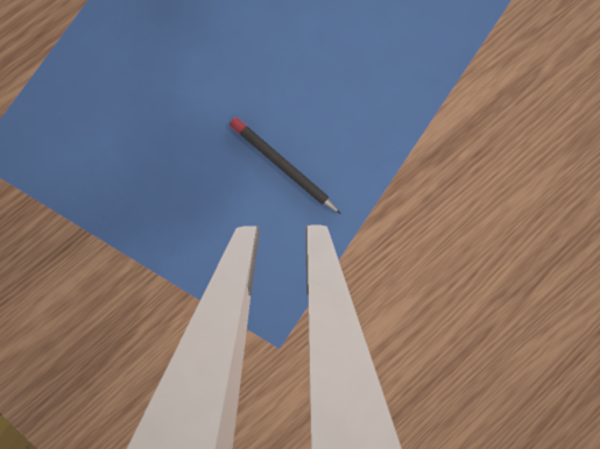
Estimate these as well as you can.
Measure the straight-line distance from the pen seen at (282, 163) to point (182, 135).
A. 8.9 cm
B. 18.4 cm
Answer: A
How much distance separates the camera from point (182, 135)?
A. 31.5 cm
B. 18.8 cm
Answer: A
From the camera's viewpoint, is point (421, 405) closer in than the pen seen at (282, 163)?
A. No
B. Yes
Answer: A
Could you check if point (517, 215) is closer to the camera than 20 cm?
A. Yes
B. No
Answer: B
